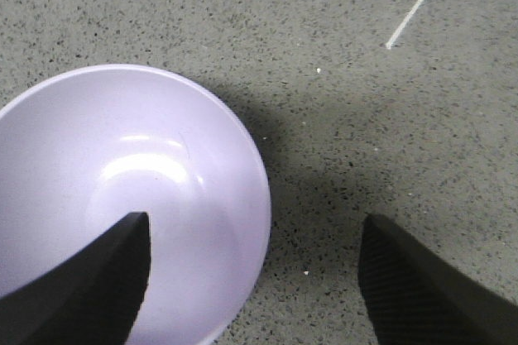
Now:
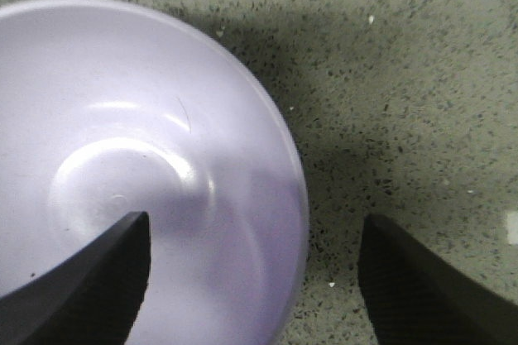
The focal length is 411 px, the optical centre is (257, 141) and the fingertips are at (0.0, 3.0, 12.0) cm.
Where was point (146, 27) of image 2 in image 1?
[155, 81]
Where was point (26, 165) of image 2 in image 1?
[71, 188]
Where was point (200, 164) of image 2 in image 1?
[197, 180]
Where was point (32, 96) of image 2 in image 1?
[76, 136]
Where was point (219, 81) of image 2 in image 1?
[207, 115]
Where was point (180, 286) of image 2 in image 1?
[183, 271]
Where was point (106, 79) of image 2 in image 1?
[127, 122]
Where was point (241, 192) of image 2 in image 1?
[226, 196]
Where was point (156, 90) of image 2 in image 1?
[163, 127]
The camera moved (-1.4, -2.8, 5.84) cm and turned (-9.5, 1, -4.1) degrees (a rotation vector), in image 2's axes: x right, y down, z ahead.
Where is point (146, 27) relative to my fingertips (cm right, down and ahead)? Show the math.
Match in image 1: (155, 81)
Lens distortion: small
Without the rotation = (155, 81) rotated by (9.5, -1, 4.1) degrees = (150, 1)
Shift in y = 1 - 27 = -26 px
Pixels from centre = 1 - 141 = -140 px
Depth = (focal length · move down - pixels from centre · move ahead) / shift = (411 · (-2.8) - (-140) · 5.84) / (-26) = (-1150.8 - (-817.6)) / (-26) = -333.2 / (-26) = 12.8 cm
Right of the camera = (x - centre x) · depth / focal length = (146 - 257) · 12.8 / 411 = -3.5 cm
Down from the camera = (y - centre y) · depth / focal length = (27 - 141) · 12.8 / 411 = -3.6 cm
From the fingertips = (right, down, depth) - fingertips = (-3.5, -3.6, 12.8) - (0.0, 3.0, 12.0) = (-3.5, -6.6, 0.8) cm
Between the fingers? no
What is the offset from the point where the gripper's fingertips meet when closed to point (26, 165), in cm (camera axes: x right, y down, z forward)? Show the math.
Match in image 1: (71, 188)
Lens distortion: small
Without the rotation = (71, 188) rotated by (9.5, -1, 4.1) degrees = (62, 106)
Shift in y = 106 - 165 = -59 px
Pixels from centre = 106 - 141 = -35 px
Depth = (focal length · move down - pixels from centre · move ahead) / shift = (411 · (-2.8) - (-35) · 5.84) / (-59) = (-1150.8 - (-204.4)) / (-59) = -946.4 / (-59) = 16.0 cm
Right of the camera = (x - centre x) · depth / focal length = (26 - 257) · 16.0 / 411 = -9.0 cm
Down from the camera = (y - centre y) · depth / focal length = (165 - 141) · 16.0 / 411 = 0.9 cm
From the fingertips = (right, down, depth) - fingertips = (-9.0, 0.9, 16.0) - (0.0, 3.0, 12.0) = (-9.0, -2.1, 4.0) cm
Between the fingers? no
